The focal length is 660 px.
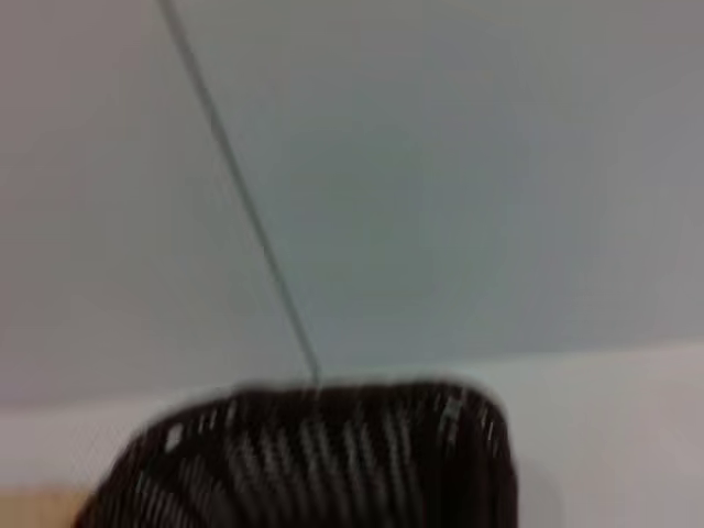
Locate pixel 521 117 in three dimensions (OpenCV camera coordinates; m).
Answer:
(0.100, -0.091, 0.410)

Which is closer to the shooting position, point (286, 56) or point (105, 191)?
point (286, 56)

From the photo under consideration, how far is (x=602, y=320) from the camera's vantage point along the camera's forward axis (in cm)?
48.6

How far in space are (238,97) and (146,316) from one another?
0.209m

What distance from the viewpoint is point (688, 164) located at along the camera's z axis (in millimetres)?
413

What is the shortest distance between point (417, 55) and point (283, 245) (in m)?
0.166

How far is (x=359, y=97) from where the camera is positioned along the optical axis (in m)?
0.418

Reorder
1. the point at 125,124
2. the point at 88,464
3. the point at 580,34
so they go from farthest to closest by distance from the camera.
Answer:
1. the point at 88,464
2. the point at 125,124
3. the point at 580,34

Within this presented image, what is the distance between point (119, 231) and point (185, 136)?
0.101m

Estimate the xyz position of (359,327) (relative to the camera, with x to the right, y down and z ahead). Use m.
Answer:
(0.000, 0.048, 0.513)

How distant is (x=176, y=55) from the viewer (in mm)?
422

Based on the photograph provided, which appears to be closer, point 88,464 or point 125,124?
point 125,124

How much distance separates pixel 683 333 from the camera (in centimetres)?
48.3

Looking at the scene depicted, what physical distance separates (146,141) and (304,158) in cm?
10.9

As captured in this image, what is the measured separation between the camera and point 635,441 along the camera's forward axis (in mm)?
450

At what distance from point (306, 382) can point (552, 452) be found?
20.3 centimetres

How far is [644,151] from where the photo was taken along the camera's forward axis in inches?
16.22

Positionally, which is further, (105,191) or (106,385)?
(106,385)

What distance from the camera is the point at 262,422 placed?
43.9cm

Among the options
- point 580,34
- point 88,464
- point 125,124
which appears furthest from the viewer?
point 88,464

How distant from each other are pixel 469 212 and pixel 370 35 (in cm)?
13.2

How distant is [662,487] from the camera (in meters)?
0.418

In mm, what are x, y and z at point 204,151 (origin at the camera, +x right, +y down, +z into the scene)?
(-106, -78, 454)
